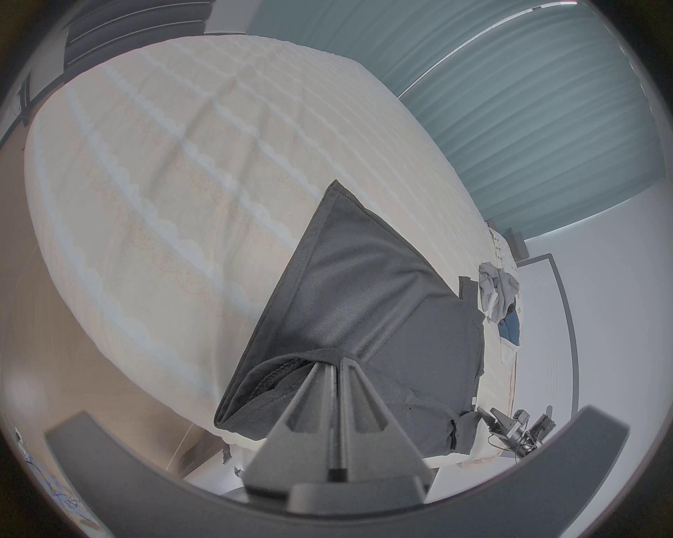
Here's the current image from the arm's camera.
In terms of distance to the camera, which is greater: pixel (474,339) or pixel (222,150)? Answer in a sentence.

Between pixel (474,339) and pixel (222,150), the one lying at greater depth is pixel (474,339).

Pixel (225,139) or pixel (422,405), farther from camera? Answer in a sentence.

Of pixel (225,139) and pixel (422,405), the one sitting further away is pixel (422,405).

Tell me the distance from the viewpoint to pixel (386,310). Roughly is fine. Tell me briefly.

Judging by eye, pixel (386,310) is 22 cm from the camera.

